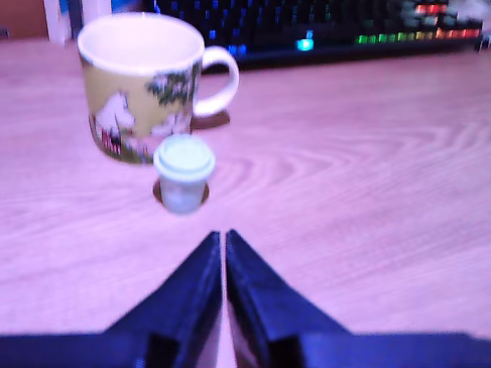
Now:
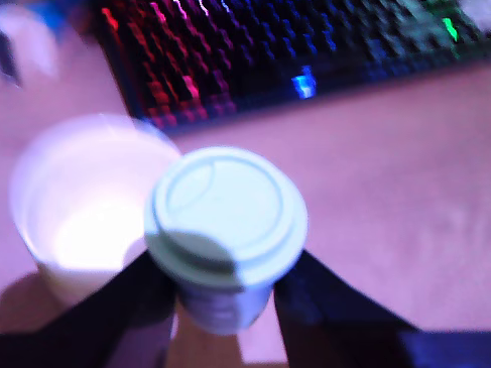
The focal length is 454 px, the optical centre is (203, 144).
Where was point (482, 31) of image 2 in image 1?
[463, 18]
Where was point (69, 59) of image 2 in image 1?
hidden
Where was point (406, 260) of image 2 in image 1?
[389, 152]
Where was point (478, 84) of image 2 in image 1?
[466, 61]
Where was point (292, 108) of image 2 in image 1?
[299, 66]
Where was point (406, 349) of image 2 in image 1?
on the gripper
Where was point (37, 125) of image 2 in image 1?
hidden
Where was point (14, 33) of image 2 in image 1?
out of view
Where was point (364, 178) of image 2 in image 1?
[356, 106]
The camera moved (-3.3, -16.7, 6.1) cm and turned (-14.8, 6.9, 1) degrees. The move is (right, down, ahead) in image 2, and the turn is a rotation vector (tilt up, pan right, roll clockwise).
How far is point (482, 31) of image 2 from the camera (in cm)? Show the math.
Same point in image 1: (463, 18)
Lens distortion: small
Without the rotation = (463, 18) rotated by (14.8, -6.9, -1) degrees = (415, -113)
Shift in y = -113 - 31 = -144 px
Pixels from centre = -113 - 144 = -257 px
Depth = (focal length · move down - pixels from centre · move ahead) / shift = (454 · (-16.7) - (-257) · 6.1) / (-144) = (-7581.8 - (-1567.7)) / (-144) = -6014.1 / (-144) = 41.8 cm
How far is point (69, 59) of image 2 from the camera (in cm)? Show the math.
Same point in image 1: hidden, so can't triangulate
Estimated depth ≈ 36.5 cm
